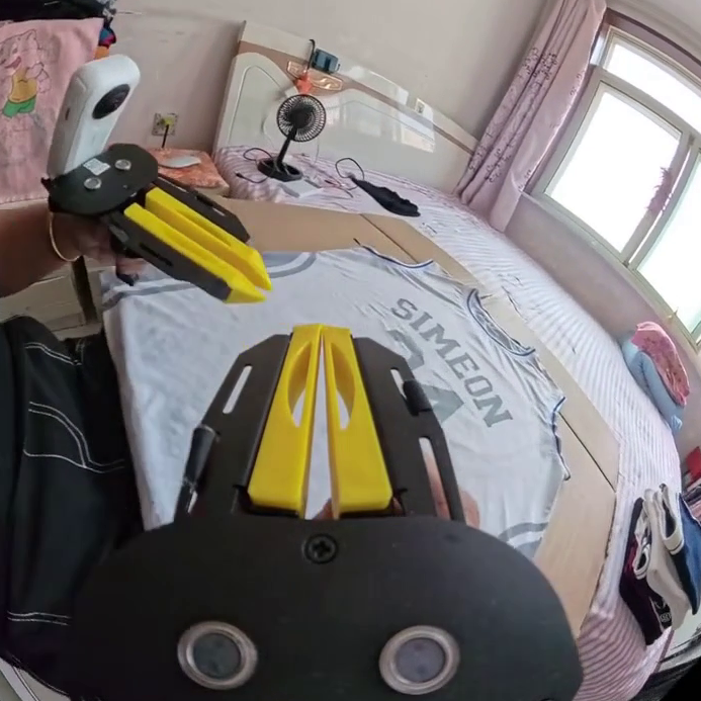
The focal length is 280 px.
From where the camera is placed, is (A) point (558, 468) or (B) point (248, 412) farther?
(A) point (558, 468)

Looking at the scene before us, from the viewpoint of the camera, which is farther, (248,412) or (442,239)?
(442,239)

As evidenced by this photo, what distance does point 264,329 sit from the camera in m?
0.47

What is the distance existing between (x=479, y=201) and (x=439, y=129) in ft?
3.00

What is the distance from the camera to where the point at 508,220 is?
2.46 metres

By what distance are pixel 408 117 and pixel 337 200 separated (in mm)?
1318

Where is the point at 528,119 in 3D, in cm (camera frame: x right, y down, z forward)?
(180.2, -214.9, 187.8)

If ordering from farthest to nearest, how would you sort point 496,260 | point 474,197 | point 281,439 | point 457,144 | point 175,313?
1. point 474,197
2. point 457,144
3. point 496,260
4. point 175,313
5. point 281,439

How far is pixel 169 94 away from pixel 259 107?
0.51 metres

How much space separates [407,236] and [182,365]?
1078 millimetres

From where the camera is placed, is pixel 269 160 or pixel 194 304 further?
pixel 269 160

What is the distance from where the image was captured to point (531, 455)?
53.6 cm

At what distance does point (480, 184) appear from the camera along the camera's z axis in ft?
8.12

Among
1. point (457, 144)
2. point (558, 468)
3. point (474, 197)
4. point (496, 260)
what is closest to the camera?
point (558, 468)

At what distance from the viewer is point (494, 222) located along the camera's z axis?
8.275 feet

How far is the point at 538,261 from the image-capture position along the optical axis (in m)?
2.44

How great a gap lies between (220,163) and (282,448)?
152.3 cm

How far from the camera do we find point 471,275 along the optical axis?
1.15m

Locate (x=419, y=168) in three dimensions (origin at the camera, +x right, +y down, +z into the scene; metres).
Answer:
(0.644, -1.584, 2.160)

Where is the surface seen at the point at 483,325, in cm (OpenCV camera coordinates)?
(42.6, -7.6, 85.8)

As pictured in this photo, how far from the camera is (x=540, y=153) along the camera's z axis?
2.01 metres

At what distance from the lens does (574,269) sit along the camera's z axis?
2.21 m

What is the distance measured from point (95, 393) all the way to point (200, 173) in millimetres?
1071
